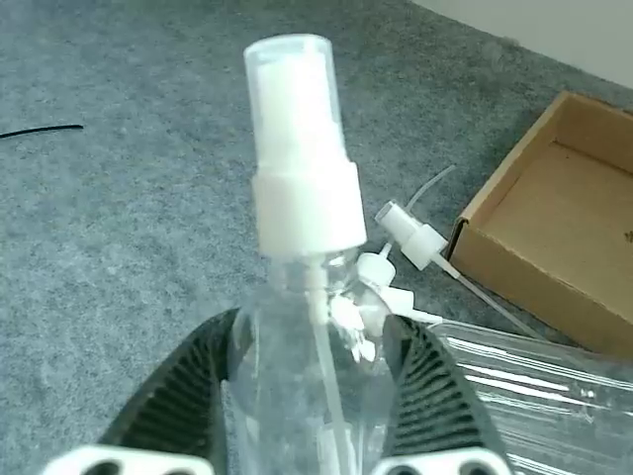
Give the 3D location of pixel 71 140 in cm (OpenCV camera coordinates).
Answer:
(-19.8, -7.6, 34.7)

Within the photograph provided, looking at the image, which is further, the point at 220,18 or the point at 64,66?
the point at 220,18

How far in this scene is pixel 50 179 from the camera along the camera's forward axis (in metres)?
0.320

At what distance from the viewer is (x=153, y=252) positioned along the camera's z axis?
0.920ft

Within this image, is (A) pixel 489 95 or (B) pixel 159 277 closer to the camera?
(B) pixel 159 277

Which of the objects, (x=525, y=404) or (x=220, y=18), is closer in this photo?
(x=525, y=404)

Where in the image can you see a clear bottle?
(298, 376)

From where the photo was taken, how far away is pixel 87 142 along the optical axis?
0.344m

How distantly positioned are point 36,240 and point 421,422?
0.287 meters

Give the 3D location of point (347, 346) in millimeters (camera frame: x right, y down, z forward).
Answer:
(5, 25, 104)

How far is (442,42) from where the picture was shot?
42.7 cm

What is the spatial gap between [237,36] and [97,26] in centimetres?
14.8

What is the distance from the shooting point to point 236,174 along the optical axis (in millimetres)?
323

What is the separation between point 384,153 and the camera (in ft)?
1.099

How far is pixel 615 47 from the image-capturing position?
37.1 centimetres

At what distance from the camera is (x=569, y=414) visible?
0.218 metres

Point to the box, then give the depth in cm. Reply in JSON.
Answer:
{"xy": [553, 228], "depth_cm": 28.9}

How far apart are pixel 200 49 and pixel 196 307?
0.279 meters

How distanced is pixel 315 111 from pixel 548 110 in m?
0.260
